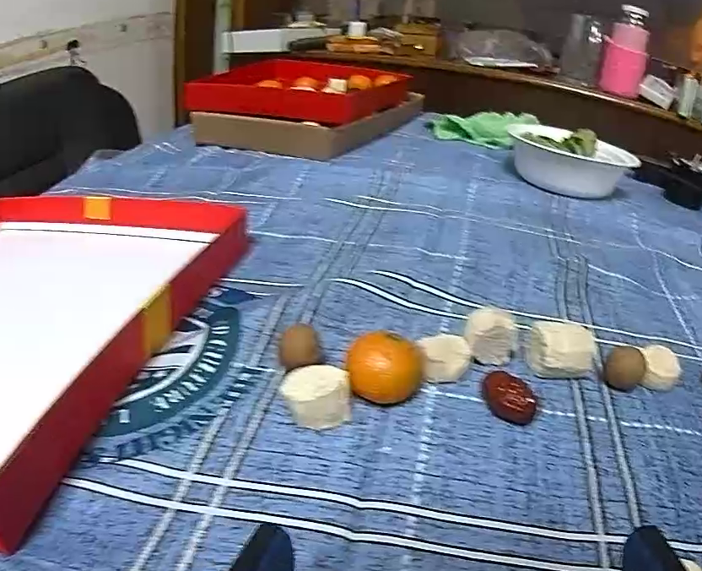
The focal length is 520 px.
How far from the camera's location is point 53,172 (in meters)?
1.17

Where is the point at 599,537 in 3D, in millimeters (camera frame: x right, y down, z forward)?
(87, 87, 152)

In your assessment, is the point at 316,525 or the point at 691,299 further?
the point at 691,299

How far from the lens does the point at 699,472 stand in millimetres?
176

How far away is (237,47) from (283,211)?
1012mm

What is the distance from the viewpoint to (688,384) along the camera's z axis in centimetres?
23.3

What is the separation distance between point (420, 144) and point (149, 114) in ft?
4.35

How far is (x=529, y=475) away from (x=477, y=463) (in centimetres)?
2.1

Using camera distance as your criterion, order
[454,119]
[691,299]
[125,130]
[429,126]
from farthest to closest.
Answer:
[125,130]
[429,126]
[454,119]
[691,299]

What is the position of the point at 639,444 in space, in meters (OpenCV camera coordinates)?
(0.126, 0.067, 0.194)

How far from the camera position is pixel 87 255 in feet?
1.12

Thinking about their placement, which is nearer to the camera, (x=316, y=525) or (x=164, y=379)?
(x=316, y=525)

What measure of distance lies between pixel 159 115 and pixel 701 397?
5.878 feet

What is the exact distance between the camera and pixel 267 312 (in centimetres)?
26.8

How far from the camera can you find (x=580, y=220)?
1.445ft

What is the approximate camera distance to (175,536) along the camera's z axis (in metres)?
0.16

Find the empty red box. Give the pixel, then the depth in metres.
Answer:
(16, 473), 0.147 metres

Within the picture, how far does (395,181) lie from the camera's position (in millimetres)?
496
